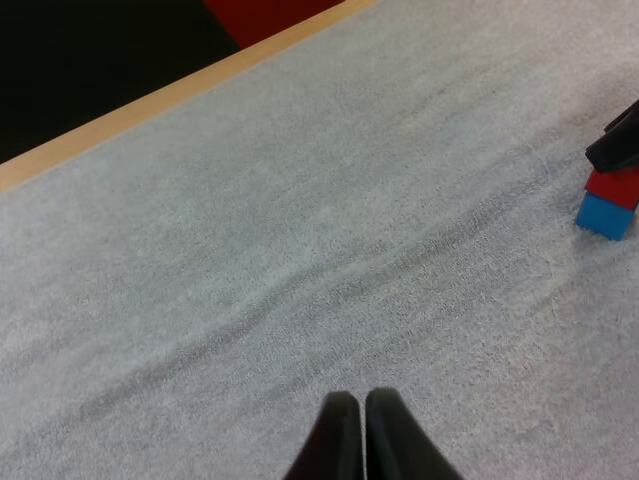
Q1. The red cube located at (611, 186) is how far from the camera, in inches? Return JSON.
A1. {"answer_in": 19.0}

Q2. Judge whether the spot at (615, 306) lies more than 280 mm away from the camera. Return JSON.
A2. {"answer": true}

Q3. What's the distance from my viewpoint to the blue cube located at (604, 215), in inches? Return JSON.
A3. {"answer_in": 19.6}

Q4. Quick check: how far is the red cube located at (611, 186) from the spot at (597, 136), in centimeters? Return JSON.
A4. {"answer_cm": 13.9}

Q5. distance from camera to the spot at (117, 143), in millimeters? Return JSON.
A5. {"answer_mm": 664}

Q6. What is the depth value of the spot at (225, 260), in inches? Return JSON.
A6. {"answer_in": 21.6}

